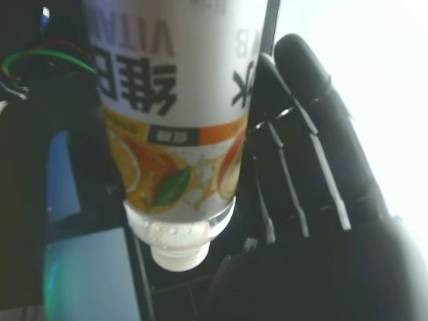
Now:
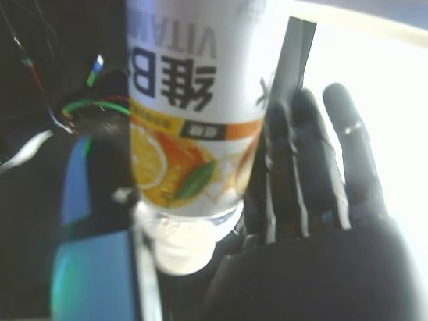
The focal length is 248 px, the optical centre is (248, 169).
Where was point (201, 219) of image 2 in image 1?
moved
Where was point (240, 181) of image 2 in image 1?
moved
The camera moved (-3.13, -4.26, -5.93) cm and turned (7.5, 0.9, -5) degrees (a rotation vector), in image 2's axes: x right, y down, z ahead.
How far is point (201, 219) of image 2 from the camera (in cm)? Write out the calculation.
Same point in image 1: it moved, so can't triangulate
Estimated depth ≈ 11.9 cm
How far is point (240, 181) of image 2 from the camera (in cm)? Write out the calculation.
Same point in image 1: it moved, so can't triangulate
Estimated depth ≈ 11.4 cm
